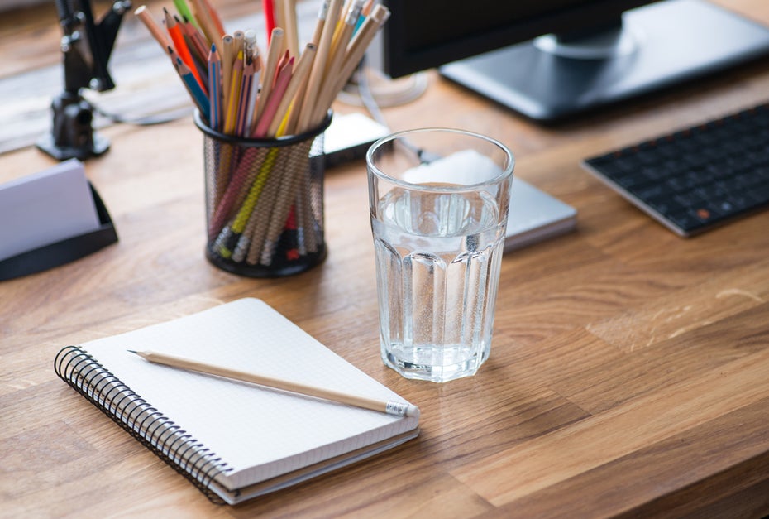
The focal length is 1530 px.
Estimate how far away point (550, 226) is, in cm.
108.5
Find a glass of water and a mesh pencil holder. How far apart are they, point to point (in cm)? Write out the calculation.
Glass of water: pixel (438, 247), depth: about 90.2 cm
Mesh pencil holder: pixel (264, 201), depth: about 100.7 cm
Difference across the image: about 11.6 cm
Depth difference = 100.7 - 90.2 = 10.5 cm
Straight-line distance = sqrt(difference across the image^2 + depth difference^2) = sqrt(11.6^2 + 10.5^2) = 15.6 cm
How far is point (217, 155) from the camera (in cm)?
100.0
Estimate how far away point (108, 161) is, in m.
1.191
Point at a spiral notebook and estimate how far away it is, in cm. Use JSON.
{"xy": [231, 410], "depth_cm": 88.0}
